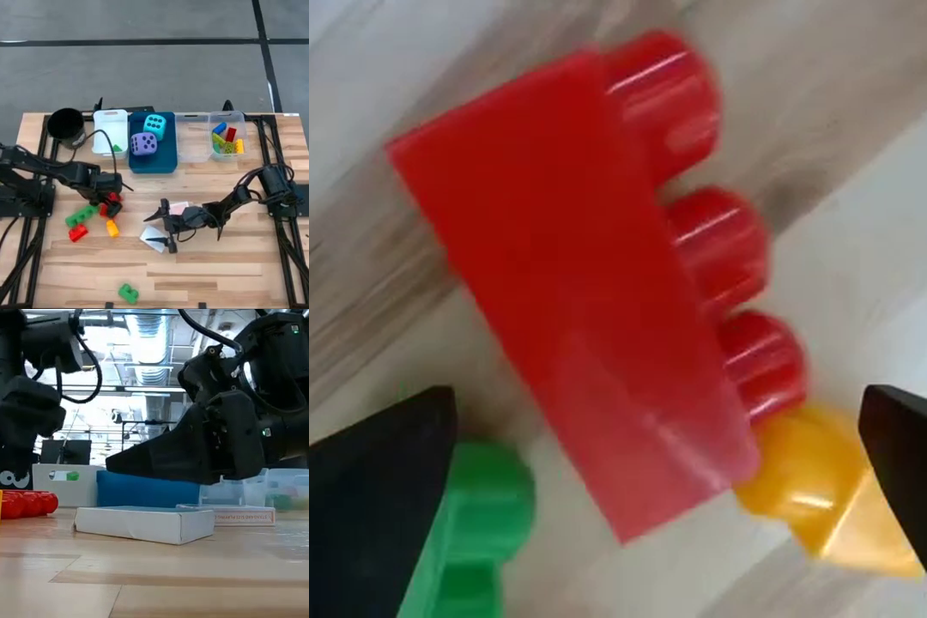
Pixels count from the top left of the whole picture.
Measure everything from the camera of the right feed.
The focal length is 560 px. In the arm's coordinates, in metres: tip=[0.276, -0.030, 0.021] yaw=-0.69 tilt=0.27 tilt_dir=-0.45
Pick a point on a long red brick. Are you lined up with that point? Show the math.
Long red brick: pixel (613, 326)
Going straight down, the gripper lands at: (663, 405)
Error right in the picture ≈ -0.010 m
Error up in the picture ≈ 0.017 m
Picture right, in the arm's axes = (cos(yaw), sin(yaw)) = (cos(-0.69), sin(-0.69)) = (0.771, -0.637)
Picture up, in the arm's axes = (-sin(yaw), cos(yaw)) = (0.637, 0.771)
Move = error right × picture right + error up × picture up = -0.010 × (0.771, -0.637) + 0.017 × (0.637, 0.771) = (0.003, 0.019) m
New position = tip + move = (0.276, -0.030) + (0.003, 0.019) = (0.279, -0.011) m
Distance to move = √(0.003² + 0.019²) = 0.019 m
Lined up (within 0.02 m)? 0.019 < 0.02, so yes
